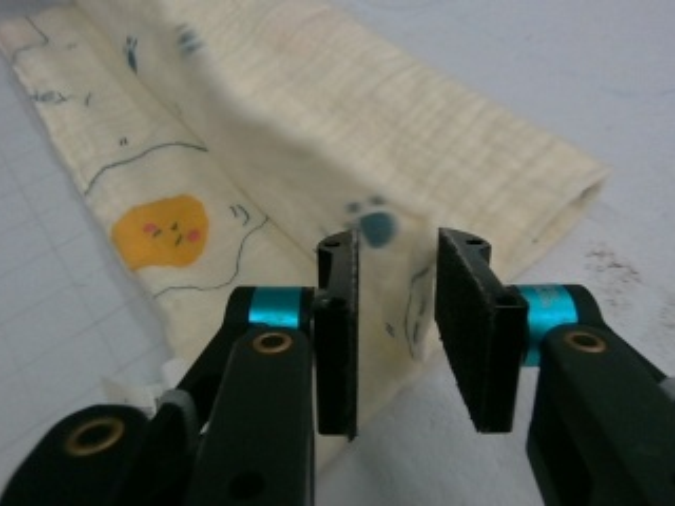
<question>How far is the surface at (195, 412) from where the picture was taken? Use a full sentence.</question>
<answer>The estimated depth of the surface at (195, 412) from the camera is 2.6 inches.</answer>
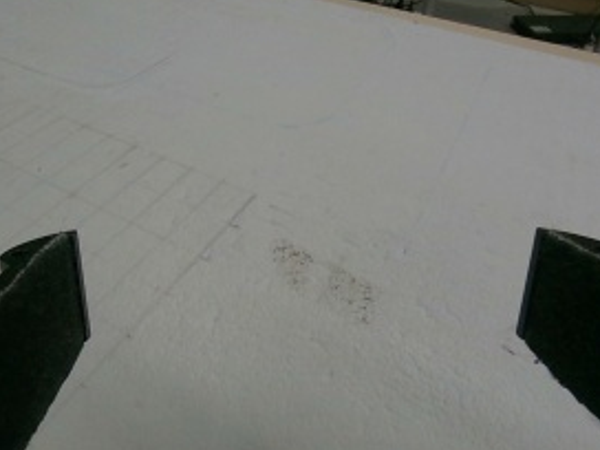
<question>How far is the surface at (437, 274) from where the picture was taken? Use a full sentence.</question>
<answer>The estimated depth of the surface at (437, 274) from the camera is 8.4 inches.</answer>
